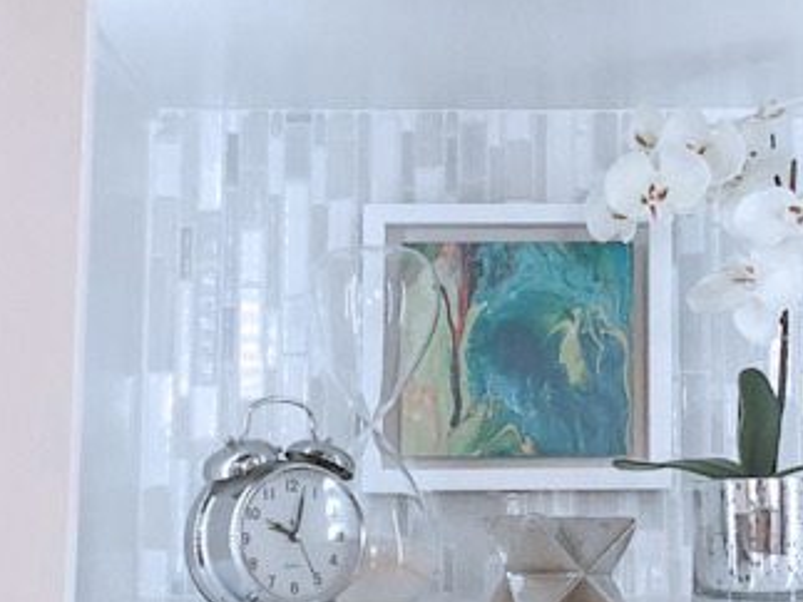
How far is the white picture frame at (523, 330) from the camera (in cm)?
135.4
